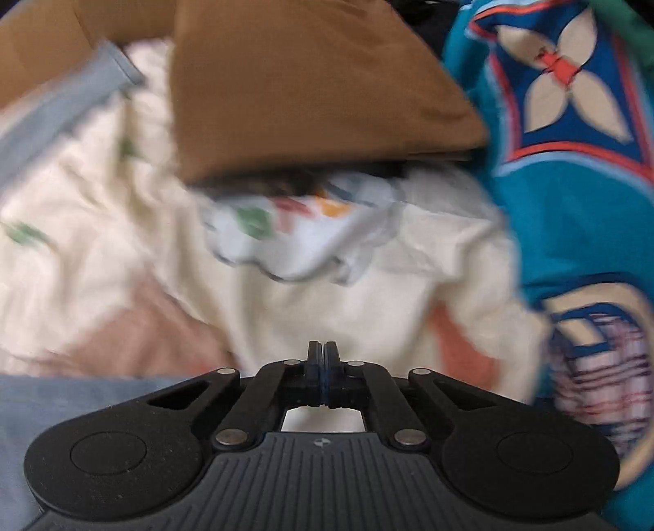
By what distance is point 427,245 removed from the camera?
0.793ft

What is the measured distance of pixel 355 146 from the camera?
0.697 feet

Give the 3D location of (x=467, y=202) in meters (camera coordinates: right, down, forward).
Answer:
(0.147, -0.071, 0.277)

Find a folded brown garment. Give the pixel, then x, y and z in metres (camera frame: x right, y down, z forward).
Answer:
(310, 82), at (-0.010, -0.150, 0.206)

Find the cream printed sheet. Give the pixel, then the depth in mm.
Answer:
[327, 310], 215 mm

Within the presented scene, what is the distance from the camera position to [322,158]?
0.213m

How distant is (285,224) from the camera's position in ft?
0.768

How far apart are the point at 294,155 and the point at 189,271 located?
4.47 inches

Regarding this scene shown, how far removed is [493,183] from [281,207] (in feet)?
0.691

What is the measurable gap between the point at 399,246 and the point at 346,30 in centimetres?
21.5

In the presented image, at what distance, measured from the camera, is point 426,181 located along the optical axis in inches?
10.67

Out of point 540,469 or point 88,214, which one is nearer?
point 540,469

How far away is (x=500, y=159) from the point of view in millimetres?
241

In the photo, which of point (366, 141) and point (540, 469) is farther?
point (366, 141)

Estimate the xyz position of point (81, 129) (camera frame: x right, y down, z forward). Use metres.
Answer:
(-0.305, -0.180, 0.259)

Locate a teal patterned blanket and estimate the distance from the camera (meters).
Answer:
(572, 204), 0.178 meters

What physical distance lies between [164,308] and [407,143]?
22.1cm

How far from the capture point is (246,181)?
227 millimetres

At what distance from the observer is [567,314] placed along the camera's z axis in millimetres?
188
